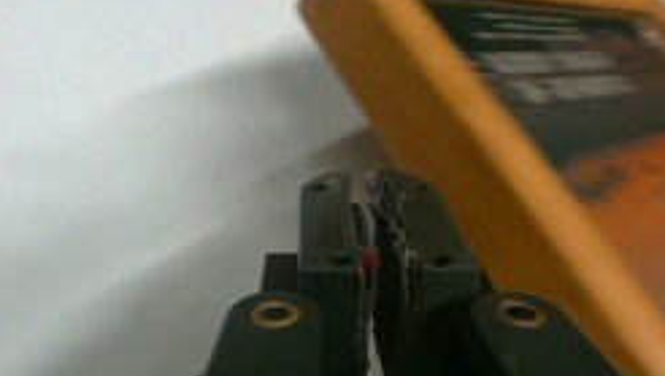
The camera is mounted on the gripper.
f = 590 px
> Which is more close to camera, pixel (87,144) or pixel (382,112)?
Pixel (382,112)
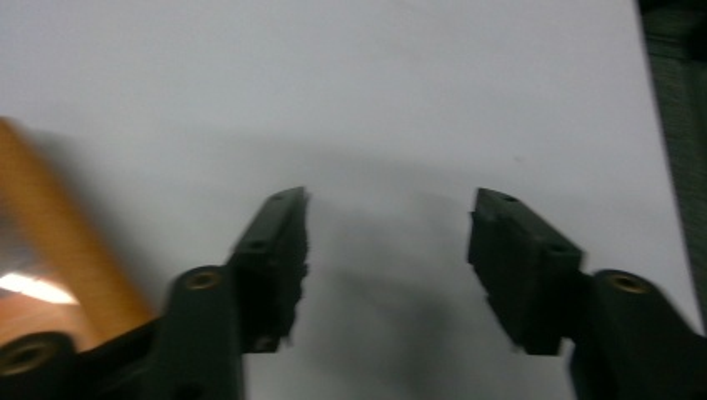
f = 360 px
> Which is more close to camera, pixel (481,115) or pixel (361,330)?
Pixel (361,330)
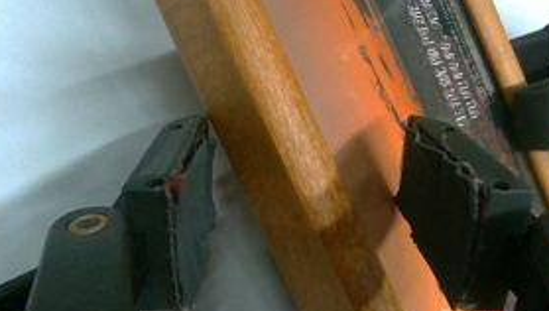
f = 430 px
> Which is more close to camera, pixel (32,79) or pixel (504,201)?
Pixel (504,201)
